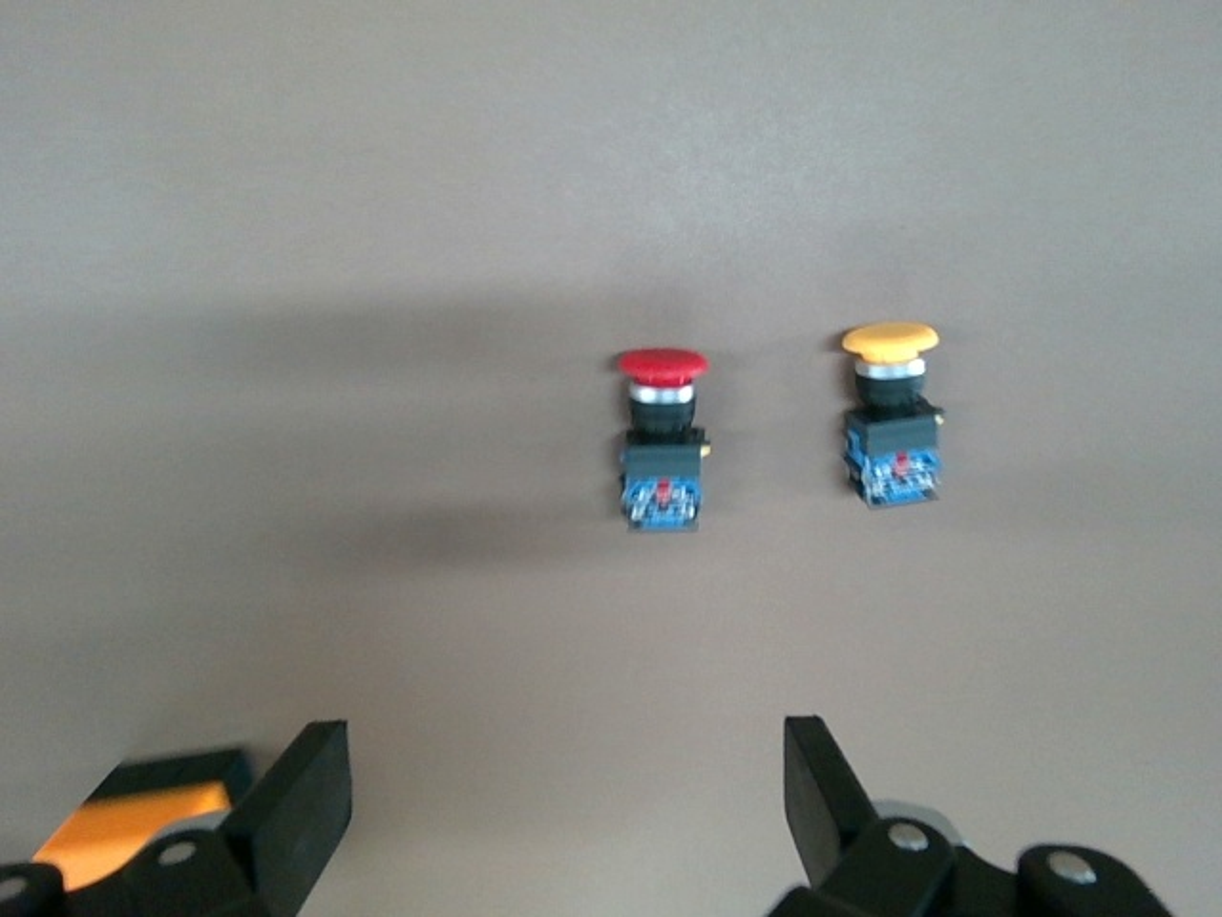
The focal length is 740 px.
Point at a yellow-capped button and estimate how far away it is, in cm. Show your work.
Pixel: (888, 342)
Endpoints: (842, 343), (934, 343)
Size in the image = 934 − 842 = 92 px
Actual size ≈ 3.7 cm
Depth = focal length × actual size / size in the image = 740 × 3.7 / 92 = 29.8 cm
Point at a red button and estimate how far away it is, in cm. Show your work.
Pixel: (663, 367)
Endpoints: (619, 367), (707, 367)
Size in the image = 707 − 619 = 88 px
Actual size ≈ 3.8 cm
Depth = focal length × actual size / size in the image = 740 × 3.8 / 88 = 32.0 cm
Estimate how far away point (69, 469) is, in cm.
34.3
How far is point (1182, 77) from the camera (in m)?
0.312
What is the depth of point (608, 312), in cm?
33.2
